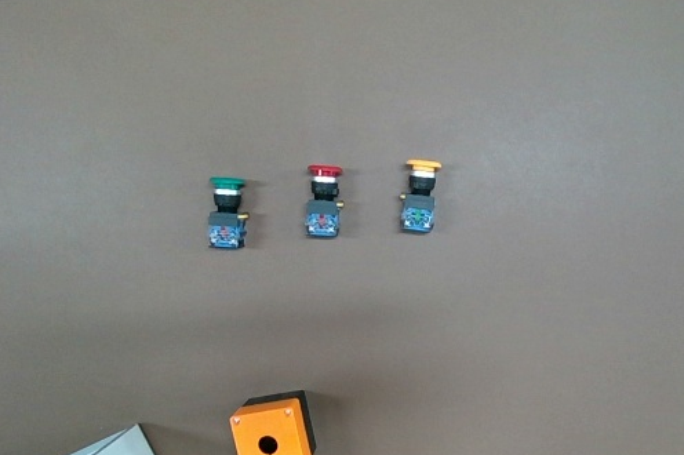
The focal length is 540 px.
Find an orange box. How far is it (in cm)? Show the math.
Pixel: (272, 428)
Edge pixels: (235, 443), (312, 429)
Apparent span = sqrt((312 - 235)^2 + (443 - 429)^2) = 78 px
True span: about 8.7 cm
Depth = focal length * true span / apparent span = 540 * 8.7 / 78 = 60.2 cm
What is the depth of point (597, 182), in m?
0.605
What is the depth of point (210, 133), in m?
0.604
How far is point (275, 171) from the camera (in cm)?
60.9
